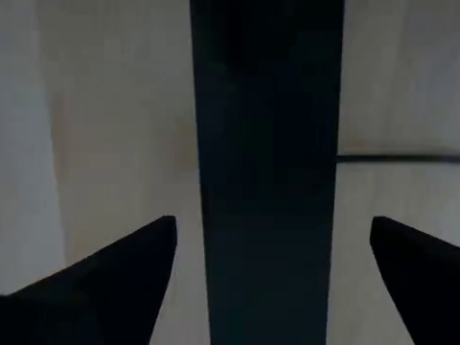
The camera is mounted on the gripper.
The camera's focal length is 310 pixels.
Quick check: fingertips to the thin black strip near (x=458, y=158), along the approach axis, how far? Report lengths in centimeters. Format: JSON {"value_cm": 6.7}
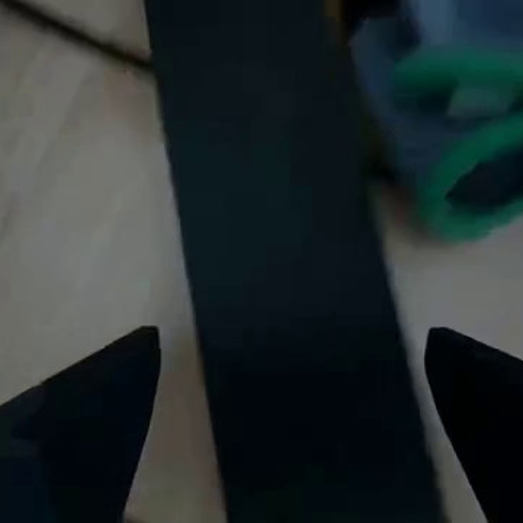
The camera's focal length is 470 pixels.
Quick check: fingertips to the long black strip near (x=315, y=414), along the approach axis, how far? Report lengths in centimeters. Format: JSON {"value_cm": 1.1}
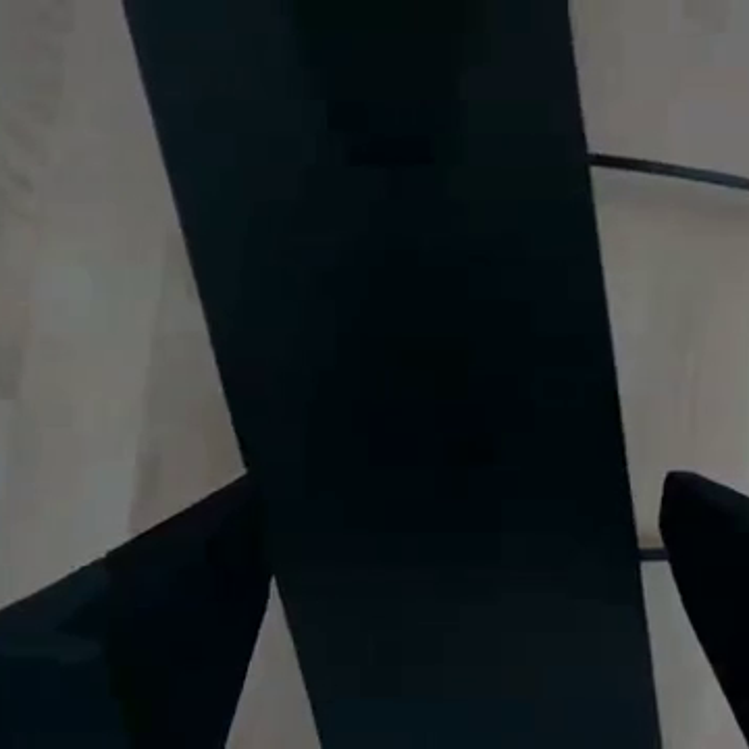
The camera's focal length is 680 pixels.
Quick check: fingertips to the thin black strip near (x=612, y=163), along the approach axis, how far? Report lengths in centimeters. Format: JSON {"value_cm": 17.7}
